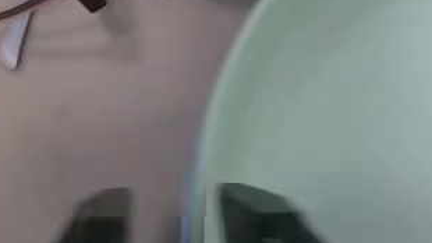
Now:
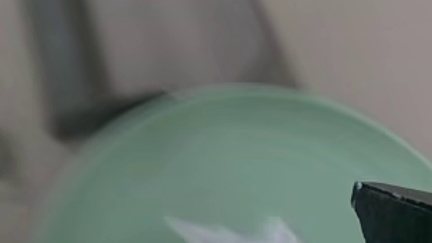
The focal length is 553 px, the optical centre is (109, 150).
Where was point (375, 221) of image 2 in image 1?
on the gripper
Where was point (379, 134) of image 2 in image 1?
out of view
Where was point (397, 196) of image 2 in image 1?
on the gripper
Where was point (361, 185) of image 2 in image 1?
on the gripper
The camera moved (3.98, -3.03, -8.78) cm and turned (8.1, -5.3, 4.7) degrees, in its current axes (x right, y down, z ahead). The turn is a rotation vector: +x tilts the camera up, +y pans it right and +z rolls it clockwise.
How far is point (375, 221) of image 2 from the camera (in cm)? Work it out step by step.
Match in image 1: it moves with the camera, so can't triangulate
Depth by eye ≈ 9.6 cm
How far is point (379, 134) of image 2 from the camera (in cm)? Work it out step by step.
Match in image 1: out of view, so can't triangulate
Depth by eye ≈ 23.1 cm
